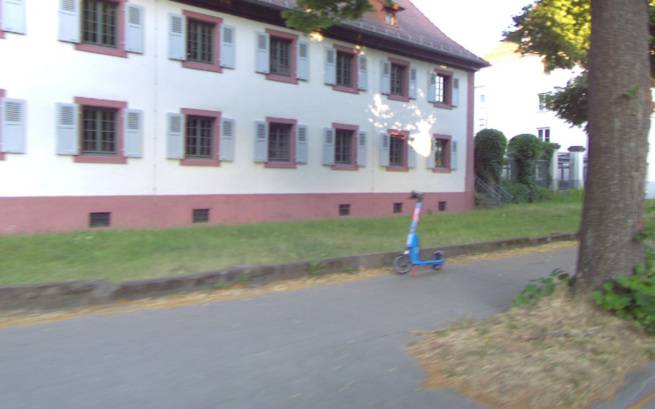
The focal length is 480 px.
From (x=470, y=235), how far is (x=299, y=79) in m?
9.12

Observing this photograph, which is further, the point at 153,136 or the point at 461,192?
the point at 461,192

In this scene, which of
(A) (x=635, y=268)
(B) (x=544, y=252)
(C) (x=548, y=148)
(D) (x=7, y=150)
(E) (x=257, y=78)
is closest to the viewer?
(A) (x=635, y=268)

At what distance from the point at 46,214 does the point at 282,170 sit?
7.64 m

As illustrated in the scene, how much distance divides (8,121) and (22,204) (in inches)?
81.7

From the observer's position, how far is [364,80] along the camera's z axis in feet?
64.2

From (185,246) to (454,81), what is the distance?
17.8 meters

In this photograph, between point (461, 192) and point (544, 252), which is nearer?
point (544, 252)

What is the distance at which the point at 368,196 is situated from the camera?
65.7 feet

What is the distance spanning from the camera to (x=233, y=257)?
299 inches

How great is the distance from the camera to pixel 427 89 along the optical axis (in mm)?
22121

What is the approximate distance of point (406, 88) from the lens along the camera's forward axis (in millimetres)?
21359

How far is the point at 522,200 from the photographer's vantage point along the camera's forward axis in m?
25.8

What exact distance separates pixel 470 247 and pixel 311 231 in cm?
367

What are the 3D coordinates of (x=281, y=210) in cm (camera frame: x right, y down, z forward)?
(-165, 20, 1732)

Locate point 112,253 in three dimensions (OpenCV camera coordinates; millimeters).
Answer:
(-3598, 792, 8030)

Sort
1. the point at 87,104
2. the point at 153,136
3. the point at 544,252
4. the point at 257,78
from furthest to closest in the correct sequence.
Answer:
the point at 257,78
the point at 153,136
the point at 87,104
the point at 544,252

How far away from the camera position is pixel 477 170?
26.0m

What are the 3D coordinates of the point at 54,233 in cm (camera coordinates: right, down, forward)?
(-607, 62, 1060)

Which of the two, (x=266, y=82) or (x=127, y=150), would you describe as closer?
(x=127, y=150)

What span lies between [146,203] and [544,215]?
555 inches

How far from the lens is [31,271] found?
6.56 m

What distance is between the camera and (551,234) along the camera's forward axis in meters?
11.4
